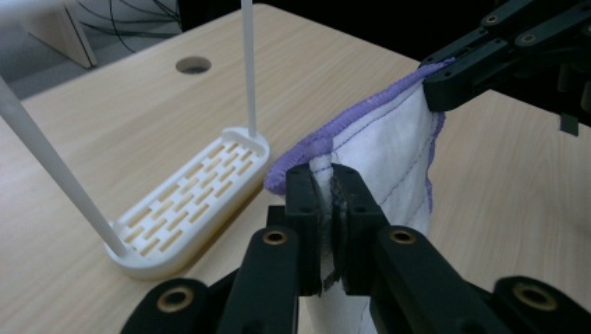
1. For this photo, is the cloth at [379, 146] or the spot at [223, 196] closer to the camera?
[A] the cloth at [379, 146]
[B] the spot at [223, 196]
[A] the cloth at [379, 146]
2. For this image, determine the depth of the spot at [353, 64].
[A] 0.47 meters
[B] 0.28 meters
[A] 0.47 meters
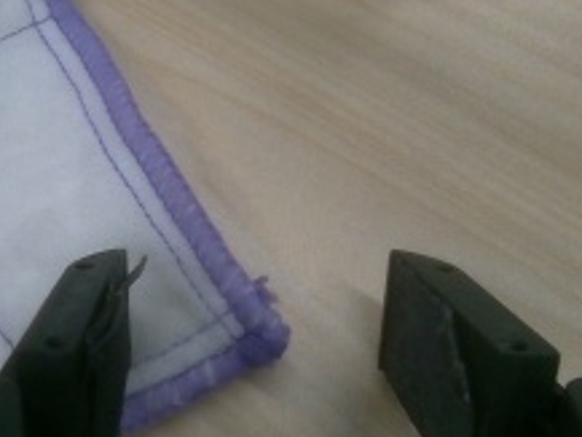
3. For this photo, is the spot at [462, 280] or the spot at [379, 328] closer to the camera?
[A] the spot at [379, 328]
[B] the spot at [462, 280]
[B] the spot at [462, 280]
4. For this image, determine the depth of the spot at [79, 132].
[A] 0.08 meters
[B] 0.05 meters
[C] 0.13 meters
[C] 0.13 meters
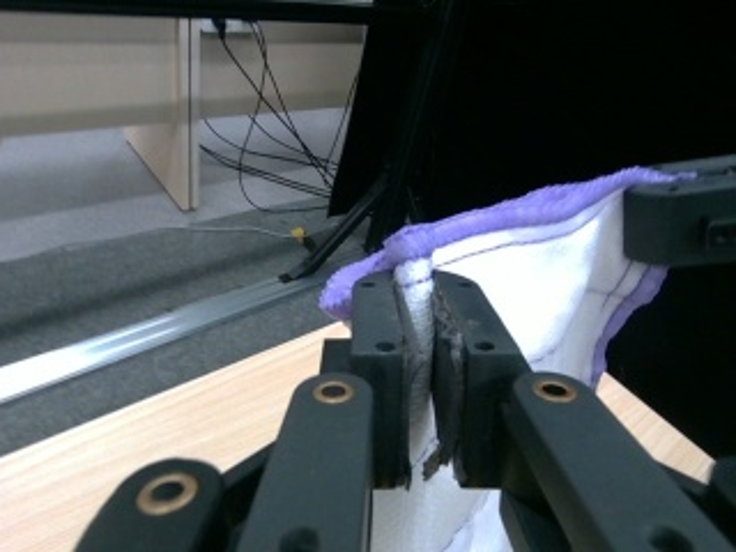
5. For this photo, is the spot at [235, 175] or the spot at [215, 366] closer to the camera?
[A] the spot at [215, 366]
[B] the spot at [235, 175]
[A] the spot at [215, 366]
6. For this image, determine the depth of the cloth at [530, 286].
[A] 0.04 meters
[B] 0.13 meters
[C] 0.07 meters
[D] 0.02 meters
[B] 0.13 meters
